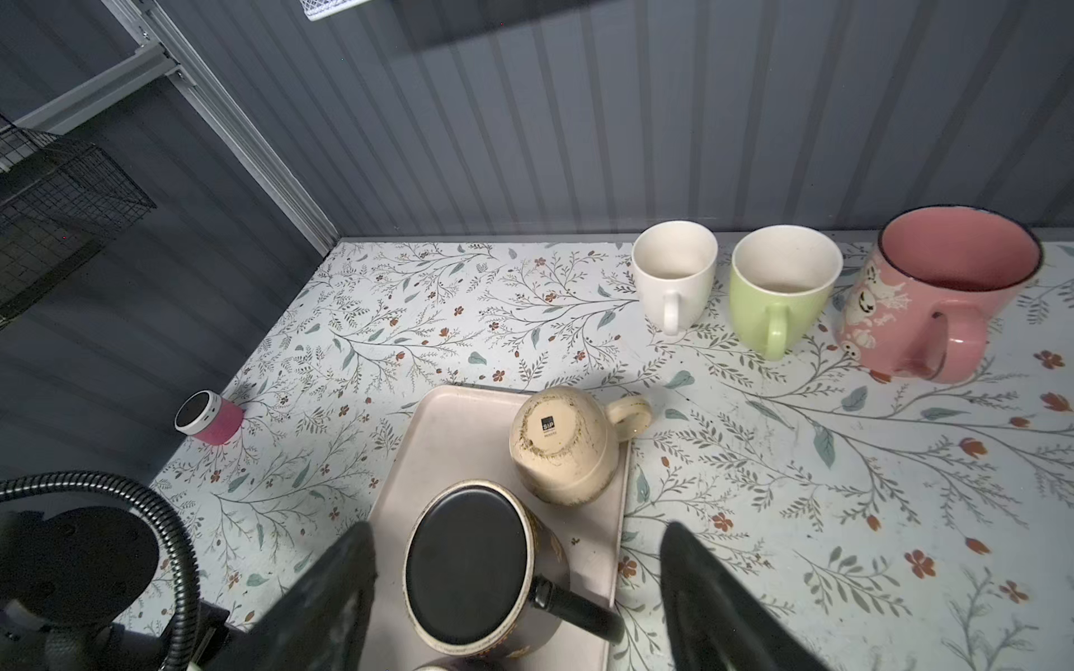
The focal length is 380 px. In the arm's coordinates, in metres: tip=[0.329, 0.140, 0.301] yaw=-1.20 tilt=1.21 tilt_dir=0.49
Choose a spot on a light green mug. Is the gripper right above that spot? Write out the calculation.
Light green mug: pixel (785, 259)
Where the gripper would land: (618, 636)
Gap right in the picture: about 0.207 m
Gap up in the picture: about 0.271 m
Picture right, in the arm's axes = (cos(yaw), sin(yaw)) = (cos(-1.20), sin(-1.20)) = (0.362, -0.932)
Picture up, in the arm's axes = (-sin(yaw), cos(yaw)) = (0.932, 0.362)
Move = gap right * picture right + gap up * picture up = 0.207 * (0.362, -0.932) + 0.271 * (0.932, 0.362) = (0.328, -0.095) m
Target = tip + move = (0.329, 0.140) + (0.328, -0.095) = (0.657, 0.045) m
Length of the move = sqrt(0.328^2 + (-0.095)^2) = 0.341 m
Lined up (within 0.02 m)? 0.341 >= 0.02, so no
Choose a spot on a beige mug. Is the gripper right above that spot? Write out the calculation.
Beige mug: pixel (568, 431)
Where the gripper would land: (618, 636)
Gap right in the picture: about -0.018 m
Gap up in the picture: about 0.124 m
Picture right, in the arm's axes = (cos(yaw), sin(yaw)) = (cos(-1.20), sin(-1.20)) = (0.362, -0.932)
Picture up, in the arm's axes = (-sin(yaw), cos(yaw)) = (0.932, 0.362)
Move = gap right * picture right + gap up * picture up = -0.018 * (0.362, -0.932) + 0.124 * (0.932, 0.362) = (0.109, 0.062) m
Target = tip + move = (0.329, 0.140) + (0.109, 0.062) = (0.438, 0.202) m
Length of the move = sqrt(0.109^2 + 0.062^2) = 0.125 m
Lined up (within 0.02 m)? 0.125 >= 0.02, so no
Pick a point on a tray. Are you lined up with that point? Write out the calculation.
Tray: pixel (453, 448)
Where the gripper would land: (618, 636)
Gap right in the picture: about -0.171 m
Gap up in the picture: about 0.170 m
Picture right, in the arm's axes = (cos(yaw), sin(yaw)) = (cos(-1.20), sin(-1.20)) = (0.362, -0.932)
Picture up, in the arm's axes = (-sin(yaw), cos(yaw)) = (0.932, 0.362)
Move = gap right * picture right + gap up * picture up = -0.171 * (0.362, -0.932) + 0.170 * (0.932, 0.362) = (0.097, 0.221) m
Target = tip + move = (0.329, 0.140) + (0.097, 0.221) = (0.426, 0.361) m
Length of the move = sqrt(0.097^2 + 0.221^2) = 0.241 m
Lined up (within 0.02 m)? 0.241 >= 0.02, so no
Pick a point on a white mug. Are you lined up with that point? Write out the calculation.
White mug: pixel (673, 255)
Where the gripper would land: (618, 636)
Gap right in the picture: about 0.113 m
Gap up in the picture: about 0.316 m
Picture right, in the arm's axes = (cos(yaw), sin(yaw)) = (cos(-1.20), sin(-1.20)) = (0.362, -0.932)
Picture up, in the arm's axes = (-sin(yaw), cos(yaw)) = (0.932, 0.362)
Move = gap right * picture right + gap up * picture up = 0.113 * (0.362, -0.932) + 0.316 * (0.932, 0.362) = (0.335, 0.009) m
Target = tip + move = (0.329, 0.140) + (0.335, 0.009) = (0.664, 0.149) m
Length of the move = sqrt(0.335^2 + 0.009^2) = 0.335 m
Lined up (within 0.02 m)? 0.335 >= 0.02, so no
